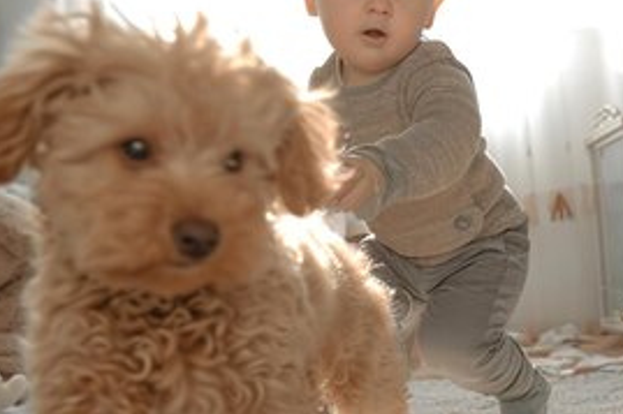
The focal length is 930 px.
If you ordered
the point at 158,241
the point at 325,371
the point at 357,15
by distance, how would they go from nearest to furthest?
the point at 158,241, the point at 325,371, the point at 357,15

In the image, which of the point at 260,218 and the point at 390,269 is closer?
the point at 260,218

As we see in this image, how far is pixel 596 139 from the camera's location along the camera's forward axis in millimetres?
2967

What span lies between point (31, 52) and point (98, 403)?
1.06 feet

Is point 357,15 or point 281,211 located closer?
point 281,211

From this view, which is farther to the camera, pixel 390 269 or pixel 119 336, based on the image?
pixel 390 269

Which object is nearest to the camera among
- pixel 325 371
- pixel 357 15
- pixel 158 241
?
pixel 158 241

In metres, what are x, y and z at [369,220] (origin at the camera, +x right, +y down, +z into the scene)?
(0.09, 0.02, 1.41)

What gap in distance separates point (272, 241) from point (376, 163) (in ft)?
0.85

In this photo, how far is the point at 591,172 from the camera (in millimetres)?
3122

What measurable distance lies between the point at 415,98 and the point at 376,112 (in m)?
0.08

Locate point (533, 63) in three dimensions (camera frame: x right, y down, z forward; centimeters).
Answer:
(78, -50, 318)

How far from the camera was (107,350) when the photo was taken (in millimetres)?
819

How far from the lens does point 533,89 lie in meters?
3.18

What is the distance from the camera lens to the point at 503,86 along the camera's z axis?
316 cm

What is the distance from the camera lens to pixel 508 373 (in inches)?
56.8

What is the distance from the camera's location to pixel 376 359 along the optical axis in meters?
1.18

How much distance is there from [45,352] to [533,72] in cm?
262

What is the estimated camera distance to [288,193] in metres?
0.93

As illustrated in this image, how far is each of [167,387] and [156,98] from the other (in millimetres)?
252

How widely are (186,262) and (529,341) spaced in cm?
241

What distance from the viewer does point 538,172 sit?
317 centimetres

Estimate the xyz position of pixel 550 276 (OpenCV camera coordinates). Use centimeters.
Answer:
(82, 24, 313)
